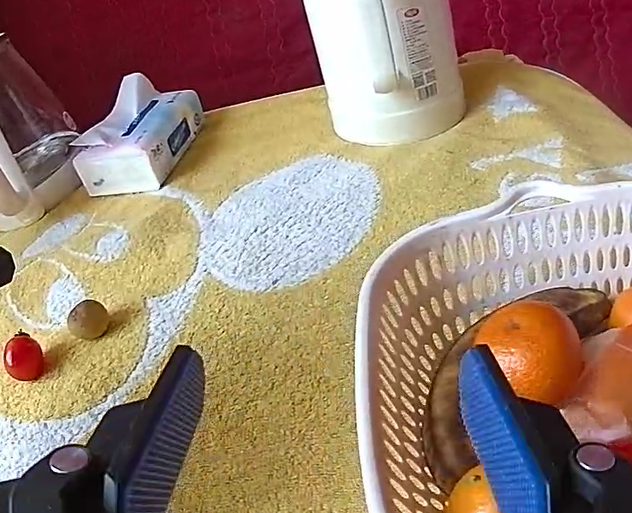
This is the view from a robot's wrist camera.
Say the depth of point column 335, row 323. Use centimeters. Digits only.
28.7

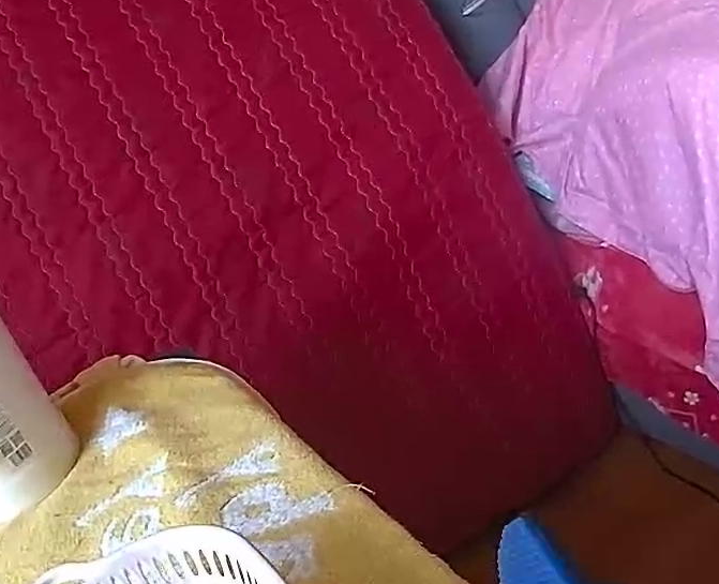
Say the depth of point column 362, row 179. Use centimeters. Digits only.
107.6

